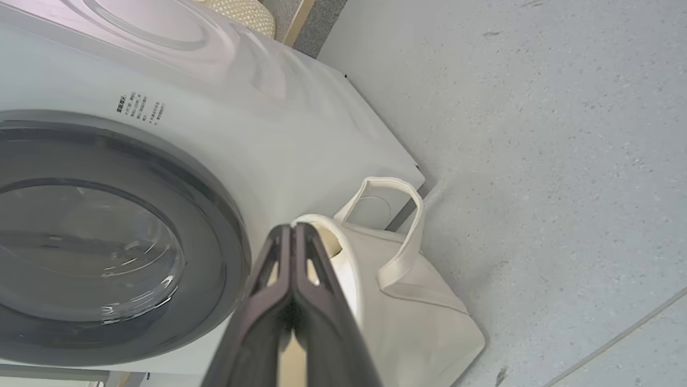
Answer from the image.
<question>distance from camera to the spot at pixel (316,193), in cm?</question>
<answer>58.5</answer>
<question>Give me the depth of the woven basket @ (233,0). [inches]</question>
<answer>40.3</answer>
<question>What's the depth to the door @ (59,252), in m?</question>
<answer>0.525</answer>
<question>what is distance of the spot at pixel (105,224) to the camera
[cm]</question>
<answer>51.2</answer>
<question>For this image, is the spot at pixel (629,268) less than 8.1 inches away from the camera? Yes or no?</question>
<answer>No</answer>
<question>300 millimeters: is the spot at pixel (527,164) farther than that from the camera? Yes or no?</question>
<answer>Yes</answer>
